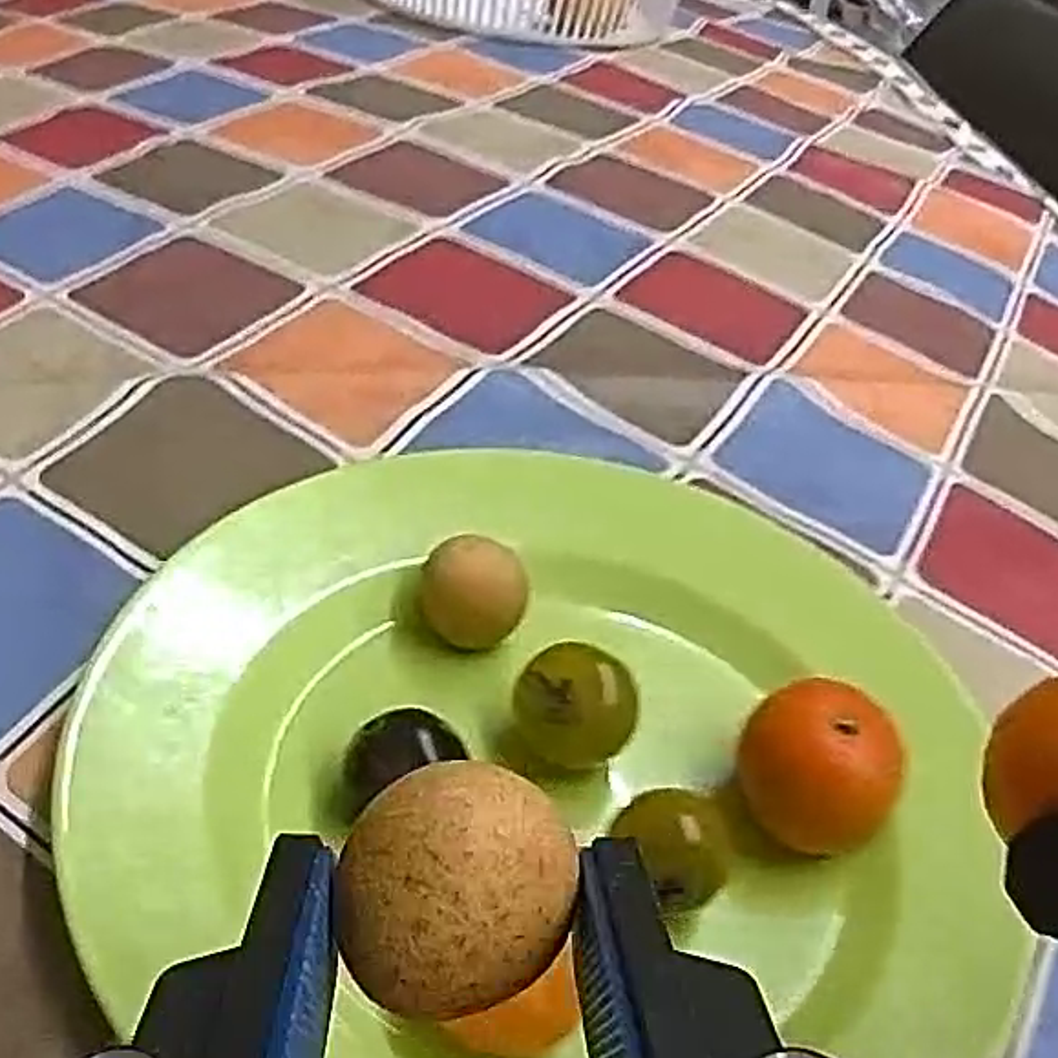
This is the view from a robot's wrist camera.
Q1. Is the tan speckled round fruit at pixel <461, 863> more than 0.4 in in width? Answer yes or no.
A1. Yes

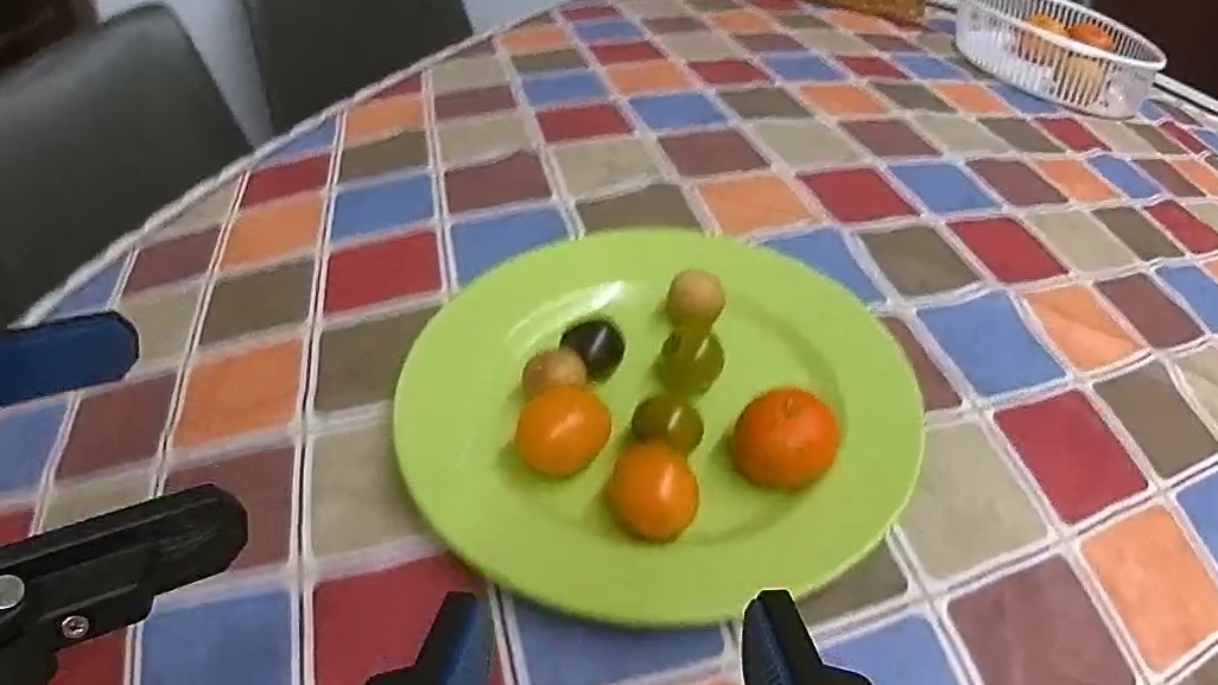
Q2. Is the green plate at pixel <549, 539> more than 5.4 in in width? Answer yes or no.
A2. Yes

